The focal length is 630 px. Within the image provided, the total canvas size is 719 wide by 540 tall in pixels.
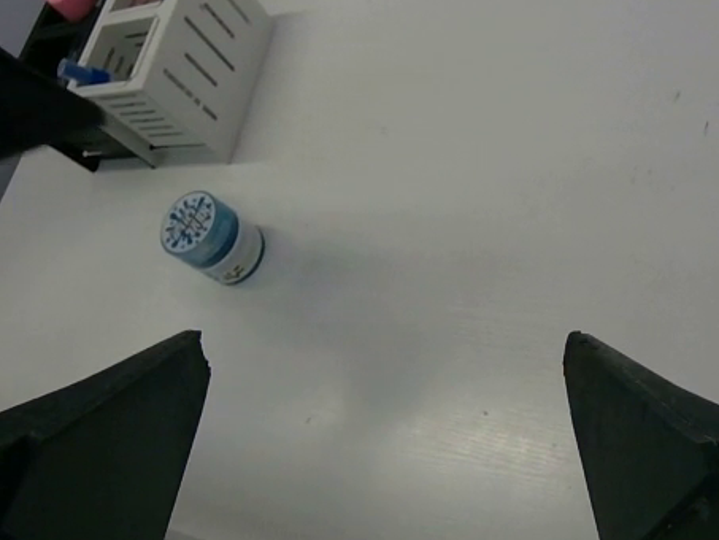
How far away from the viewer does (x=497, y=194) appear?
0.502 meters

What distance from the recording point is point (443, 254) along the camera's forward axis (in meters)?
0.504

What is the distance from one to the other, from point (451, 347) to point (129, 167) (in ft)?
1.544

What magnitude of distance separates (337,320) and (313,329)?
0.023 meters

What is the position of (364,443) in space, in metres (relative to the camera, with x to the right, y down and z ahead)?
(0.004, 0.132, 0.474)

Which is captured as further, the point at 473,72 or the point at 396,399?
the point at 473,72

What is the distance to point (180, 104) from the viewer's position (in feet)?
1.984

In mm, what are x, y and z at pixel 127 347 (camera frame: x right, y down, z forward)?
(-227, 76, 631)

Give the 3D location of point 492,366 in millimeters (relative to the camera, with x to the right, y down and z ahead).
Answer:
(98, 70, 449)

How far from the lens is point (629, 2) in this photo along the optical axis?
1.685 feet

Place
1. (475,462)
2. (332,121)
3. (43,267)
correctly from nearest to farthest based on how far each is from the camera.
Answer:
(475,462) → (332,121) → (43,267)

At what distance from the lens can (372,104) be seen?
605 millimetres

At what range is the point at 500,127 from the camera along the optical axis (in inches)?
20.68

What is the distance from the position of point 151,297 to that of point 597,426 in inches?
22.92

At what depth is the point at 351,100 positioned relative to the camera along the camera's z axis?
62.0 centimetres

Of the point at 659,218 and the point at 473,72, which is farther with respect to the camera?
the point at 473,72

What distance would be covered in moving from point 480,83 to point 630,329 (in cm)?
26.4

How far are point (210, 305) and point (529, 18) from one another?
1.308ft

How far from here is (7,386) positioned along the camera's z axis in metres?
0.692

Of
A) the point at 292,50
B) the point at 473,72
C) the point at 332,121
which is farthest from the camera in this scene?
the point at 292,50

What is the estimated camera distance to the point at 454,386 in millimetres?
457

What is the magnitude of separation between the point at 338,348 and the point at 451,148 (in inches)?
7.79

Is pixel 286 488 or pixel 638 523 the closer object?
pixel 638 523
